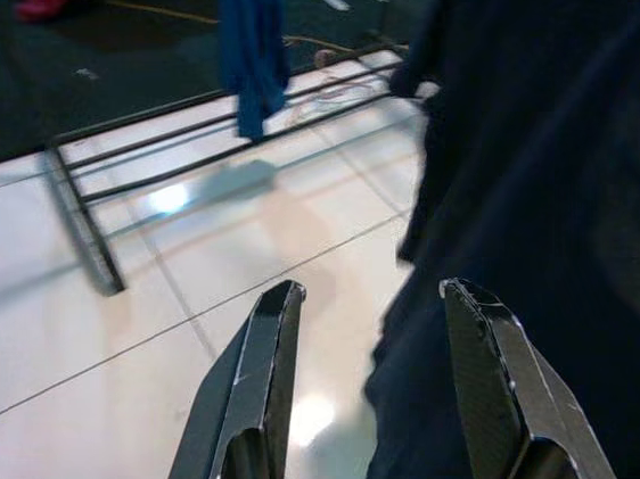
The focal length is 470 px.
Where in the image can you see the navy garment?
[564, 193]

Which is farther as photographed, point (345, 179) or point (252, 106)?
point (345, 179)

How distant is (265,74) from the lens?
2.817 ft

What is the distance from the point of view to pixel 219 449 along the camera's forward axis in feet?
0.216

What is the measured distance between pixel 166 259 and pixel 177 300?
9.9 cm

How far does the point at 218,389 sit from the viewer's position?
7.7cm

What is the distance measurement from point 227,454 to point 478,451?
0.045m

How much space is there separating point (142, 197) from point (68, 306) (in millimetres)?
286

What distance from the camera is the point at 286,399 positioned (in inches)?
3.42

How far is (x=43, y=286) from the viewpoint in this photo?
901 mm

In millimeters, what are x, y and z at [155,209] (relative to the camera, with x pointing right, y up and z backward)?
(-364, 67, -1029)

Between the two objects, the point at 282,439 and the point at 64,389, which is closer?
the point at 282,439

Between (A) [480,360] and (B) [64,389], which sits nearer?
(A) [480,360]

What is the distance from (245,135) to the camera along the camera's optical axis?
95.5 cm

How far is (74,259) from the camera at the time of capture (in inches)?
36.91

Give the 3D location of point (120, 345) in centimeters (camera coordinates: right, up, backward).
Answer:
(-36.4, -19.3, -84.9)

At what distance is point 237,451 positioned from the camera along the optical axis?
2.66 inches

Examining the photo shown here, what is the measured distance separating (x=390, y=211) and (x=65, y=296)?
2.325 feet
